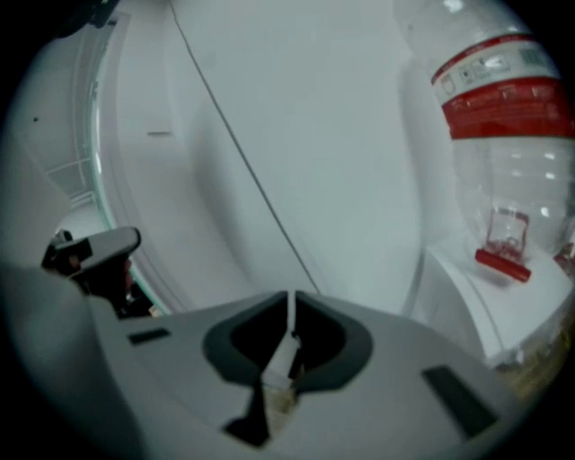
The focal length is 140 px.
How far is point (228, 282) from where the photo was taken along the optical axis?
0.488 m

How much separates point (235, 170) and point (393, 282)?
0.555m

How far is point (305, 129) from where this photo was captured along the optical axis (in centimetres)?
24.9

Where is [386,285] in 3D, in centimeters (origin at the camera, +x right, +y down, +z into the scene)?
(29.3, 17.3, 33.9)

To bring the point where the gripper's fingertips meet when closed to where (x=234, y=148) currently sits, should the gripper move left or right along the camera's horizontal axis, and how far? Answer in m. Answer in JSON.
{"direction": "left", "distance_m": 0.139}

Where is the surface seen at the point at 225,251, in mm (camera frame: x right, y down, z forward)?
(-247, 92, 498)

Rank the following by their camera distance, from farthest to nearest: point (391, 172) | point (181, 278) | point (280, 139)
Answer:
1. point (181, 278)
2. point (280, 139)
3. point (391, 172)

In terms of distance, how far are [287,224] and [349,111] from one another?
0.297 m

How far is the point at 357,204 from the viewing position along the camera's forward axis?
284mm

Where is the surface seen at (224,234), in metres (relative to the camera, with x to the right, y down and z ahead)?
(-0.237, 0.023, 0.467)

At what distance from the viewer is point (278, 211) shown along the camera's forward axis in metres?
0.356

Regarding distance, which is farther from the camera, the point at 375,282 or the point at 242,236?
the point at 242,236

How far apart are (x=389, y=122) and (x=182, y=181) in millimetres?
604

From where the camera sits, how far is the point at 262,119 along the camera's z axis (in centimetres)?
26.3

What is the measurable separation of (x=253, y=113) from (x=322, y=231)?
337mm

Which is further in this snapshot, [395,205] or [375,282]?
[375,282]

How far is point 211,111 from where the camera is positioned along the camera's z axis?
282 mm

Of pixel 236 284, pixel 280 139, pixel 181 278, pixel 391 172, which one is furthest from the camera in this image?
pixel 236 284

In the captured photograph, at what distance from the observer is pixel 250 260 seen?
481 millimetres

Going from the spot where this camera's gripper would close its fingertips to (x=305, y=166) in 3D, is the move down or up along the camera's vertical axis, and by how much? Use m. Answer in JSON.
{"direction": "up", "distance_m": 0.189}

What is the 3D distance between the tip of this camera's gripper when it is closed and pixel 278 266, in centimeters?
34.8

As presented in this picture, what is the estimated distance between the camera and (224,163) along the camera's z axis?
0.344m

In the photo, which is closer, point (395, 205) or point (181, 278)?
point (395, 205)

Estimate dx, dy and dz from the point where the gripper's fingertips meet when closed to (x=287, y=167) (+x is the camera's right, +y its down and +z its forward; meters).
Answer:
(0.004, -0.192, 0.192)

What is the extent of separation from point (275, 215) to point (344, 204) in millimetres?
178

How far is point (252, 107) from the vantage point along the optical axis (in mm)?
254

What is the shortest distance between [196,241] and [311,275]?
40.4 cm
